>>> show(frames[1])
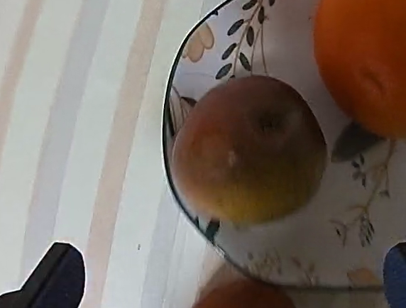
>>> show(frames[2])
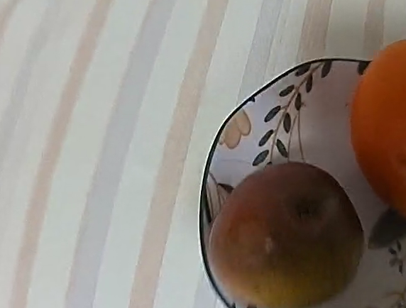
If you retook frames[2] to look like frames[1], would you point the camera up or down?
Down.
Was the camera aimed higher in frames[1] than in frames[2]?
No.
